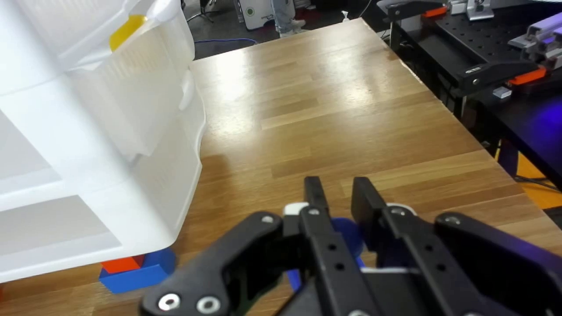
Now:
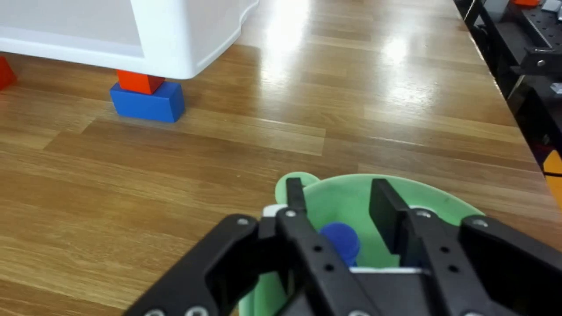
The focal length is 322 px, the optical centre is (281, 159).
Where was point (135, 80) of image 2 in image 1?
[121, 263]
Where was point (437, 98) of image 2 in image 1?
[401, 145]
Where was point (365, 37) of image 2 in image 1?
[312, 101]
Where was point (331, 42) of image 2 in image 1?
[284, 120]
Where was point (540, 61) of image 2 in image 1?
[474, 80]
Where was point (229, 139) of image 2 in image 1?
hidden
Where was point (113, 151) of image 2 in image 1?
out of view
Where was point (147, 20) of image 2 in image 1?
[114, 218]
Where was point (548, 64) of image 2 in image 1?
[482, 80]
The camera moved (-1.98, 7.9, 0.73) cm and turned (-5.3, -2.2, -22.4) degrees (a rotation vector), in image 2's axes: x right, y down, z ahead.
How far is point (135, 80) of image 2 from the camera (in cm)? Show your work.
Match in image 1: (121, 263)
Lens distortion: small
Corrected for the turn = (121, 263) rotated by (5.3, 2.2, 22.4) degrees = (117, 167)
Shift in y = 167 − 80 = 87 px
Pixels from centre = 167 − 159 = 8 px
Depth = (focal length × move down − pixels from centre × move ahead) ÷ shift = (322 × 7.9 − 8 × 0.73) ÷ 87 = (2543.8 − 5.84) ÷ 87 = 2537.96 ÷ 87 = 29.2 cm
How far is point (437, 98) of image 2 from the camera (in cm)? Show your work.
Match in image 1: (401, 145)
Lens distortion: small
Corrected for the turn = (401, 145) rotated by (5.3, 2.2, 22.4) degrees = (417, 165)
Shift in y = 165 − 98 = 67 px
Pixels from centre = 165 − 159 = 6 px
Depth = (focal length × move down − pixels from centre × move ahead) ÷ shift = (322 × 7.9 − 6 × 0.73) ÷ 67 = (2543.8 − 4.38) ÷ 67 = 2539.42 ÷ 67 = 37.9 cm
